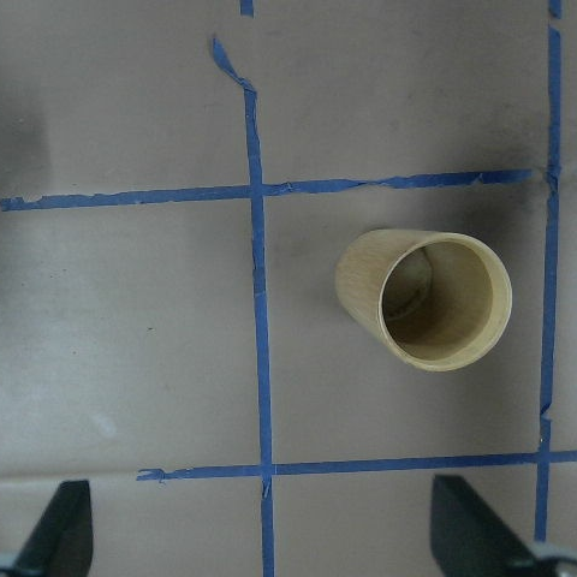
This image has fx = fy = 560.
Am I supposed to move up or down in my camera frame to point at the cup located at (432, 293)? Up
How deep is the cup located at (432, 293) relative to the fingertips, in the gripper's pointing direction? 11.0 in
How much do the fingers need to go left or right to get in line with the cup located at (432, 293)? 6.2 in right
